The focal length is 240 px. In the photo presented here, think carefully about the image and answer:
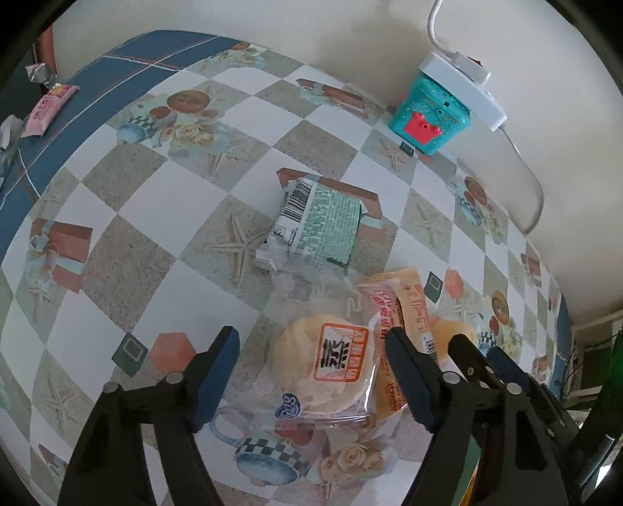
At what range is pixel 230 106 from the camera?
0.630 ft

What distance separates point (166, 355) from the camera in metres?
0.120

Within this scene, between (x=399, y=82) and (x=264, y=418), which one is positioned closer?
(x=264, y=418)

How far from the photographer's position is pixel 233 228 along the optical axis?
0.158 m

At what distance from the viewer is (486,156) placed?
26.6 cm

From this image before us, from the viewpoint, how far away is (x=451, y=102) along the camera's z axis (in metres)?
0.184

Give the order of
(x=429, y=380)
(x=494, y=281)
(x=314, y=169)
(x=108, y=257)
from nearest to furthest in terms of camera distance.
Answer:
(x=429, y=380), (x=108, y=257), (x=314, y=169), (x=494, y=281)

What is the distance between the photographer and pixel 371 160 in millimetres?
223

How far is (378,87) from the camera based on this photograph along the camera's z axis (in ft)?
0.864

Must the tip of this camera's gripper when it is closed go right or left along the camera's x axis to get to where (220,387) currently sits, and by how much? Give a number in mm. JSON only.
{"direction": "left", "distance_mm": 34}

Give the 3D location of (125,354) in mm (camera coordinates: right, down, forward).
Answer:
(-117, 55, 110)

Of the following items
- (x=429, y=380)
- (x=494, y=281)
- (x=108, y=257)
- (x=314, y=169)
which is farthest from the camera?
(x=494, y=281)

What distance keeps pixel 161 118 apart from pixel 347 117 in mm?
203

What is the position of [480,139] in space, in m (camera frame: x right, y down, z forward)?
(0.254, -0.190, 0.251)

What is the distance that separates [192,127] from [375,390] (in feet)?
0.857

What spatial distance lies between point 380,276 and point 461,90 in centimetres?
23.7

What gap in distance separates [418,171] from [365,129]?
0.079 m

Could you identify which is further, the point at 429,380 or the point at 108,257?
the point at 108,257

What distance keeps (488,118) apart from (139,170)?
0.357 meters

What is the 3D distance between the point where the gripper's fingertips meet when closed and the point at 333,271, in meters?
0.038

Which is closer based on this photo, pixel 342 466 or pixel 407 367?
pixel 407 367

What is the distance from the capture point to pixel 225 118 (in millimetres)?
186

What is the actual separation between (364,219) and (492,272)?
197mm

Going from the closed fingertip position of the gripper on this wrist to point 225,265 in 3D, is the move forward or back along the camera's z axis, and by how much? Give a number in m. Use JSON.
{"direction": "forward", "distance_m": 0.019}

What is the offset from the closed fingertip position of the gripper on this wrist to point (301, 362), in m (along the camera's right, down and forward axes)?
(-0.004, 0.009, -0.027)

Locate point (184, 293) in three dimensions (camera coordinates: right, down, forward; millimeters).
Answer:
(-80, 17, 136)

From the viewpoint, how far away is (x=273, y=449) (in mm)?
121
